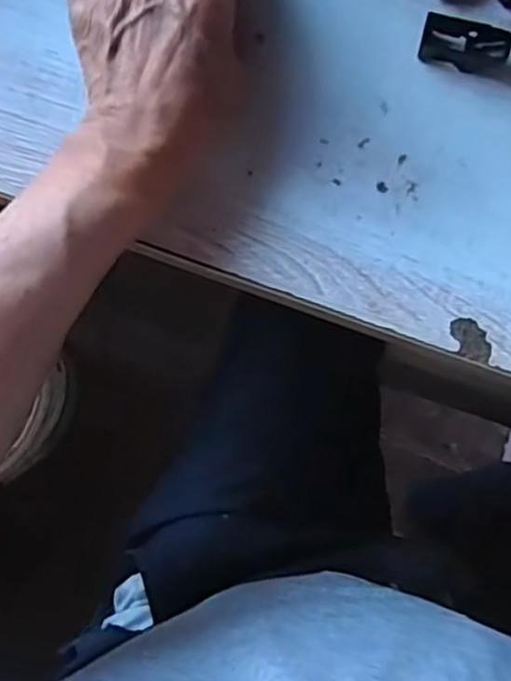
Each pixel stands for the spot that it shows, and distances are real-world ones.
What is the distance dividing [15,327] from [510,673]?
30.9 cm

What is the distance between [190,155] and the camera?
369mm

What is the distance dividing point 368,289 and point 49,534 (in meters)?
1.049

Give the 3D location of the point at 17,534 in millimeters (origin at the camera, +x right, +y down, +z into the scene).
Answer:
(-399, 324, 1231)

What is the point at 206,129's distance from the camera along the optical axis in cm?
37.1

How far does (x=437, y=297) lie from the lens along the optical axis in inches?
15.25

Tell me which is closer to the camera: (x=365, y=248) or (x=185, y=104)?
(x=185, y=104)

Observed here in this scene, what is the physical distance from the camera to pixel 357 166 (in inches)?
15.67

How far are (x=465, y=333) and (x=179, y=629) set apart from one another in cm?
23.8

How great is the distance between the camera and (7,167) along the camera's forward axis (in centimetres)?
39.5

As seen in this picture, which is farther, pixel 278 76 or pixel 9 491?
pixel 9 491

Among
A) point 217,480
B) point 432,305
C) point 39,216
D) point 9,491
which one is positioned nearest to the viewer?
point 39,216

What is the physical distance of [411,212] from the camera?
39.4 cm

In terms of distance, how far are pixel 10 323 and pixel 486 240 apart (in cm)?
25.3

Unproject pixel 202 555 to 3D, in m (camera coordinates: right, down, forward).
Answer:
(-0.036, 0.147, 0.502)

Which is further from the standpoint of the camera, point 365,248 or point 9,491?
point 9,491

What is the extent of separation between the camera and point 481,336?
38.6 centimetres

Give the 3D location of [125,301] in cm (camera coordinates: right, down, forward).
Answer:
(-23.8, -7.4, 131.7)

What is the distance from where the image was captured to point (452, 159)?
397 millimetres

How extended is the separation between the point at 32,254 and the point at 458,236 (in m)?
0.225

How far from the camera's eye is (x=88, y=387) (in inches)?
51.32

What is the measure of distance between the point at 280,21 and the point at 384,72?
0.068 m

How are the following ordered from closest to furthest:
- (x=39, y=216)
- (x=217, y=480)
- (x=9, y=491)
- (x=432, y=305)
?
(x=39, y=216)
(x=432, y=305)
(x=217, y=480)
(x=9, y=491)
